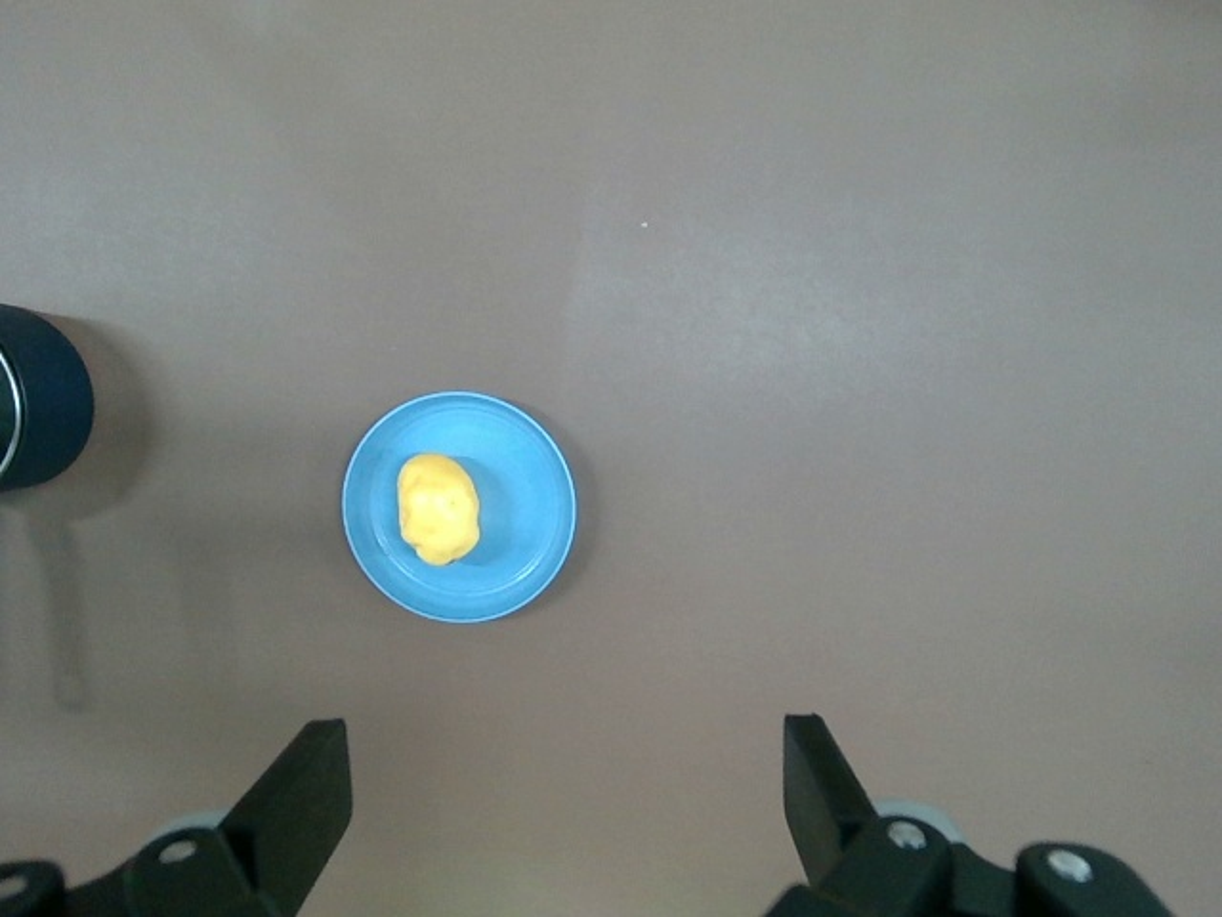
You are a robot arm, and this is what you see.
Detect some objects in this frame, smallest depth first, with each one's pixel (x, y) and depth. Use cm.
- dark blue cup: [46, 390], 57.3 cm
- yellow lemon: [438, 501], 58.7 cm
- blue plate: [524, 482], 62.9 cm

